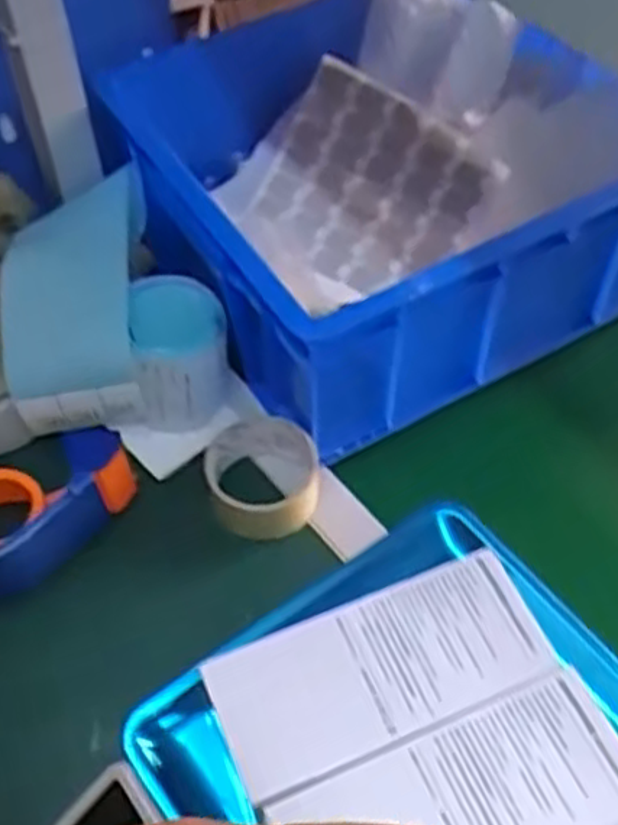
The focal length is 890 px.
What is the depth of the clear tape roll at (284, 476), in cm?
65.8
